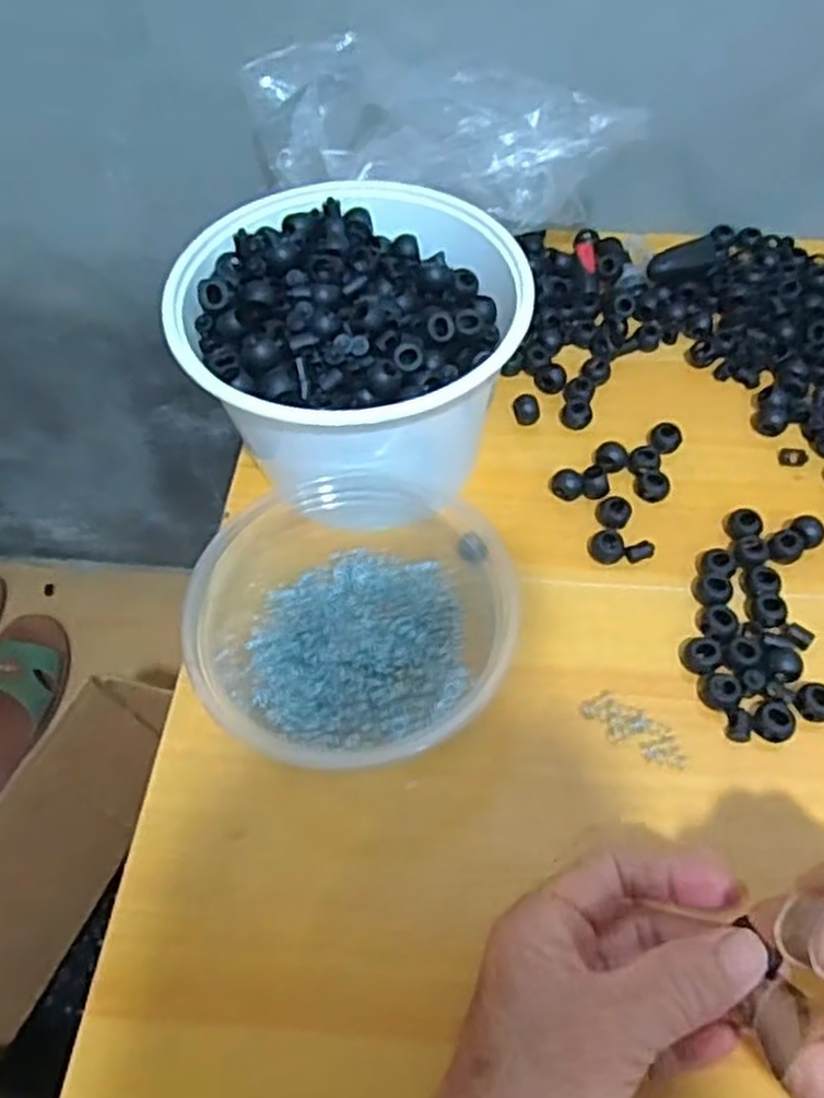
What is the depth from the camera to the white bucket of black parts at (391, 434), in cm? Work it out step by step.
Edge pixels: (160, 318), (532, 318)
Actual size across the line of sight ≈ 19.3 cm
Apparent size = 532 - 160 = 372 px
Focal length ≈ 840 px
Distance = focal length · actual size / apparent size = 840 · 19.3 / 372 = 43.6 cm
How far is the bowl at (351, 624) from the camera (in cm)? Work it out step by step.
Edge pixels: (181, 622), (520, 622)
Actual size across the line of sight ≈ 15.3 cm
Apparent size = 520 - 181 = 339 px
Distance = focal length · actual size / apparent size = 840 · 15.3 / 339 = 37.9 cm
